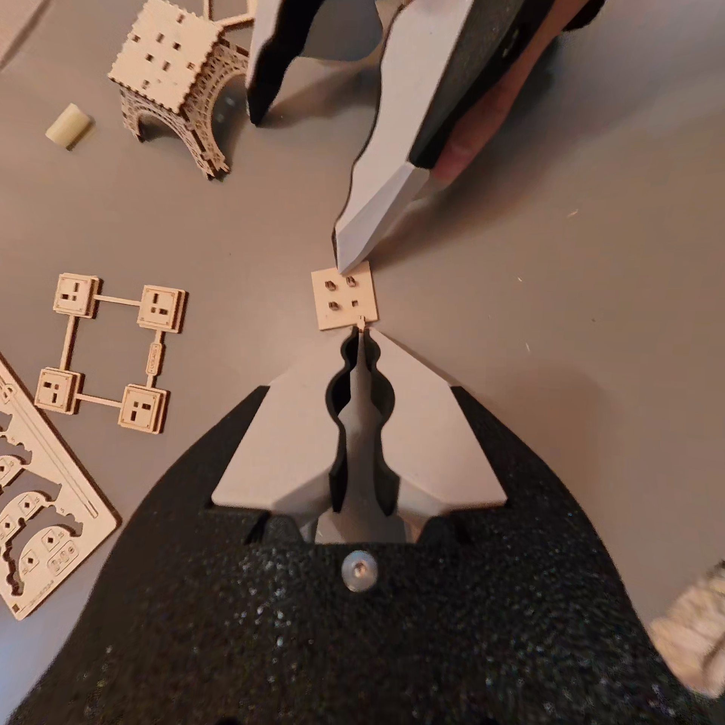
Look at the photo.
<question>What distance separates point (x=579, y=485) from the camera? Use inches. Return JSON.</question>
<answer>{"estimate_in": 5.6}</answer>
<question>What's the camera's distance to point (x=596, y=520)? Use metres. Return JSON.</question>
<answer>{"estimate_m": 0.141}</answer>
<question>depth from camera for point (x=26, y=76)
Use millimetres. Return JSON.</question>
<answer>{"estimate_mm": 201}</answer>
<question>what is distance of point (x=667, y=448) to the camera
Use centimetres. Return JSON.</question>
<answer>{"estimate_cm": 13.8}</answer>
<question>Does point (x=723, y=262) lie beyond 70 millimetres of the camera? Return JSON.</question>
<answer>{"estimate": true}</answer>
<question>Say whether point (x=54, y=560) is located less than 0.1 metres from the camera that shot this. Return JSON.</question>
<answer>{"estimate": false}</answer>
